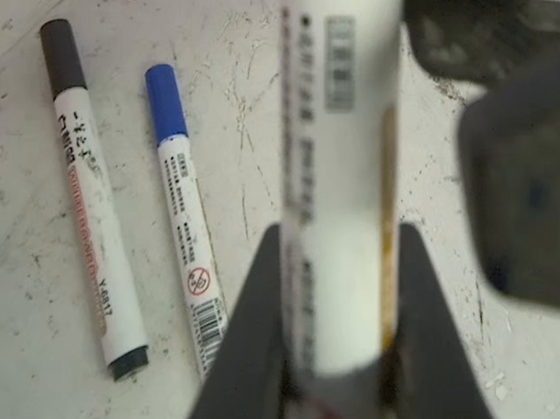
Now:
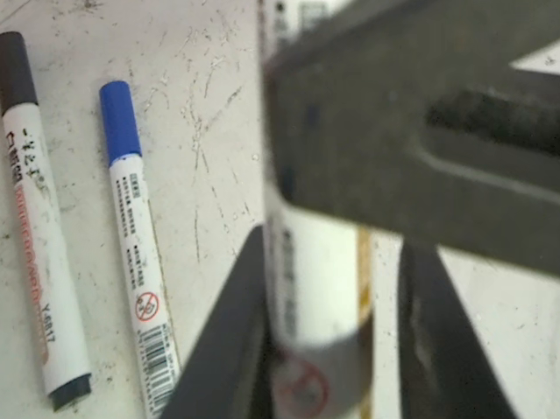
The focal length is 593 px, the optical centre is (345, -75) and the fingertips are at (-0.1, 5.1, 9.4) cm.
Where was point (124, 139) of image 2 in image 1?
[171, 121]
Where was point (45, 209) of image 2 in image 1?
[97, 188]
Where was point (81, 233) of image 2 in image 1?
[133, 211]
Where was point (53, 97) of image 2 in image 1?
[102, 81]
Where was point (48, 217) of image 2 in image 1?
[101, 196]
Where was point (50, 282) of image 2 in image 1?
[105, 258]
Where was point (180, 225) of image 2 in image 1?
[228, 203]
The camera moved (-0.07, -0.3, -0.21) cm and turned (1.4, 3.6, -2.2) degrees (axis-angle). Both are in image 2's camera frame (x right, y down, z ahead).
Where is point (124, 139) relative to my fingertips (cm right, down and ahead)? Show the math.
Match in image 1: (171, 121)
Lens distortion: small
With the camera's turn undone = (171, 121) rotated by (-1.4, -3.6, 2.2) degrees = (120, 134)
Parallax in y = 134 - 139 = -5 px, too small to triangulate
Depth by eye ≈ 25.7 cm
Right of the camera ≈ -9.6 cm
Down from the camera ≈ 8.7 cm
Offset = (right, down, depth) - fingertips = (-9.6, 8.7, 25.7) - (-0.1, 5.1, 9.4) = (-9.5, 3.6, 16.3) cm
Between the fingers? no
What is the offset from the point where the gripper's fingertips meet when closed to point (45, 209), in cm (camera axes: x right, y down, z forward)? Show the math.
Match in image 1: (97, 188)
Lens distortion: small
With the camera's turn undone = (97, 188) rotated by (-1.4, -3.6, 2.2) degrees = (38, 203)
Parallax in x = 38 - 45 = -7 px, too small to triangulate
Depth by eye ≈ 22.5 cm
Right of the camera ≈ -11.4 cm
Down from the camera ≈ 10.1 cm
Offset = (right, down, depth) - fingertips = (-11.4, 10.1, 22.5) - (-0.1, 5.1, 9.4) = (-11.3, 5.0, 13.1) cm
Between the fingers? no
